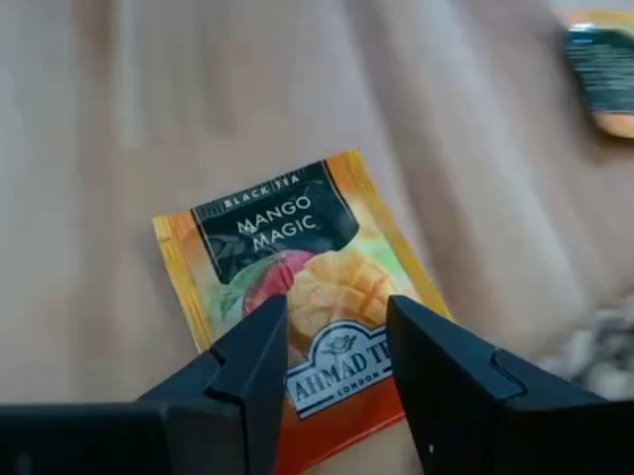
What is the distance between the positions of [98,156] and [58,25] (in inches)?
2.58

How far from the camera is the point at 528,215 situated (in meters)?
0.14

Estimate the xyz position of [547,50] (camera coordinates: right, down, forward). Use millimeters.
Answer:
(90, -73, 169)

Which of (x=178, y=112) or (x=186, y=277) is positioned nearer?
(x=186, y=277)

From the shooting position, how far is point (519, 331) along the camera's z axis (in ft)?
0.39

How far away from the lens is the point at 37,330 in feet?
0.36

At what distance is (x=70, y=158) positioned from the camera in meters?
0.13

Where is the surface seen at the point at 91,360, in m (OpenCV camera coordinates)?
(-0.058, 0.032, 0.109)

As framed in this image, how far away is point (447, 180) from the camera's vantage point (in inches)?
5.51

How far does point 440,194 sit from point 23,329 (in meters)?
0.13

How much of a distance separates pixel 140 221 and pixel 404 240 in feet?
0.26

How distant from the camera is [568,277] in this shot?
0.419ft

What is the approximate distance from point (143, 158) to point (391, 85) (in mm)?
90

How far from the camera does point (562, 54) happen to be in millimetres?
169

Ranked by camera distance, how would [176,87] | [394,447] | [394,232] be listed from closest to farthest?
[394,447] → [394,232] → [176,87]

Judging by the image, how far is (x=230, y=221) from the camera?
12.7 cm

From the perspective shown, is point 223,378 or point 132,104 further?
point 132,104

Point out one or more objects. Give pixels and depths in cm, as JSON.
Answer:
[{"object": "mango tea packet", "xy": [296, 285], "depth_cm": 11.9}]
